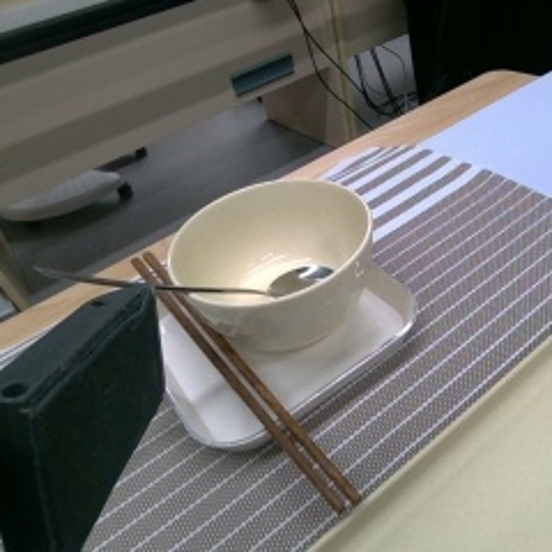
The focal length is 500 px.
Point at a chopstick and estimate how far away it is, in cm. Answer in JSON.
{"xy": [281, 424], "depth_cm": 25.6}
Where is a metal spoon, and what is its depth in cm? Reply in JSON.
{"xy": [304, 272], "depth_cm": 33.6}
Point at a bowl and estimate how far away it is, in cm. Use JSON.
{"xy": [284, 224], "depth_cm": 34.1}
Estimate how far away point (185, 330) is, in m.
0.31
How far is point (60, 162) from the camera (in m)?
1.26
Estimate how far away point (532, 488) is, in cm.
22.1
